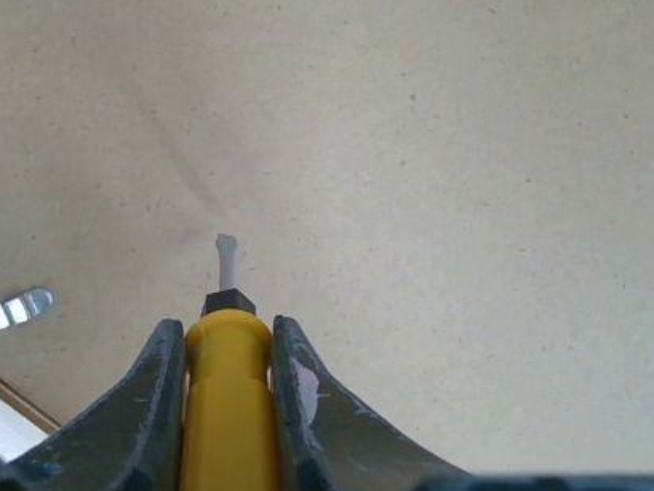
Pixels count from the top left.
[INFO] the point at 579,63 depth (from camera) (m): 0.24
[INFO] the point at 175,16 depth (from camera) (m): 0.20
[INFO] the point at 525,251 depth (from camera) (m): 0.25
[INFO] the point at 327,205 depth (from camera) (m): 0.22
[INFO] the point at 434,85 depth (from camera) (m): 0.23
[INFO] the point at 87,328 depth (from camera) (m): 0.21
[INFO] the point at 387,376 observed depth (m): 0.24
